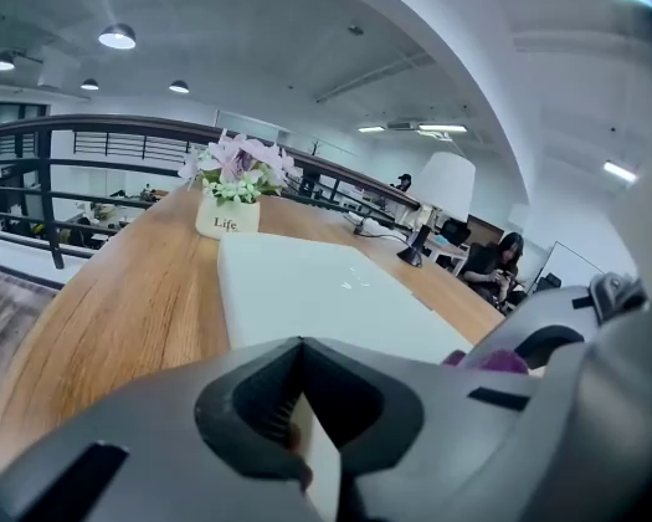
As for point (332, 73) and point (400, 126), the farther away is point (400, 126).
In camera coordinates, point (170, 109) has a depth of 2.85 m.
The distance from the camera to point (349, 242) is 0.57 m.
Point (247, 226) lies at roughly 0.33 m from the camera.
